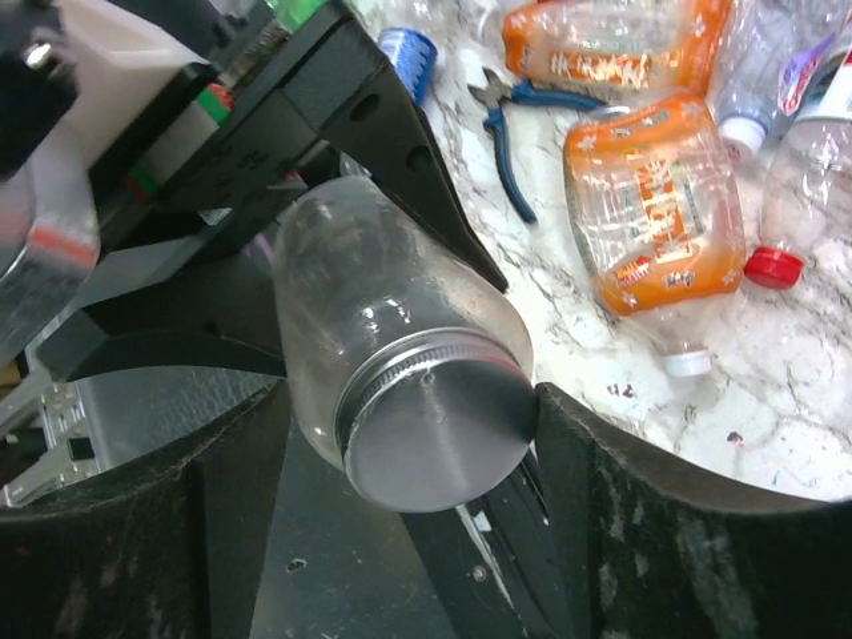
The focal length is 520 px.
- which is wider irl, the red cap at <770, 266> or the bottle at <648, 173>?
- The bottle.
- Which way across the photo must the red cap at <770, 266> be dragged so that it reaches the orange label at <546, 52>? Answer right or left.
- Left.
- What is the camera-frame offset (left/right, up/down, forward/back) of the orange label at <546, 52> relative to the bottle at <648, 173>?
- 0.056 meters left, then 0.121 meters up, then 0.069 meters forward.
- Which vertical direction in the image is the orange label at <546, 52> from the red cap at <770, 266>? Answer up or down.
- Up.
